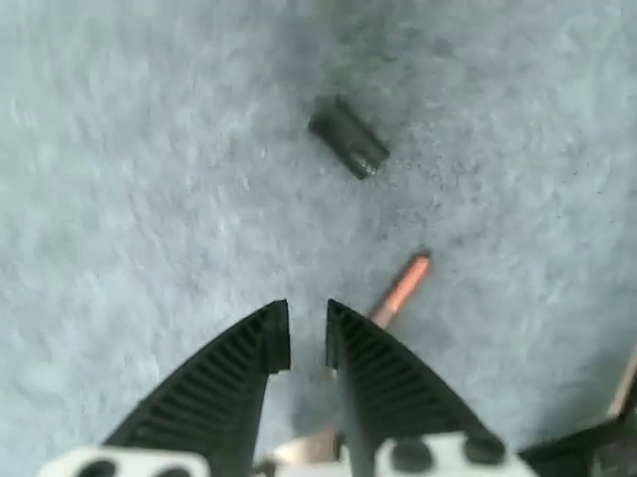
Comparing point column 62, row 393 with point column 285, row 109, the nearer to the camera is point column 285, row 109.
The range from the camera to point column 35, row 244 is 19.4 cm.
From the look of it, point column 217, row 108 is 17.2 cm from the camera.
From the lens, point column 181, row 121 is about 17.4 cm away.
Seen from the camera, point column 247, row 231 lies at a depth of 19.6 cm.
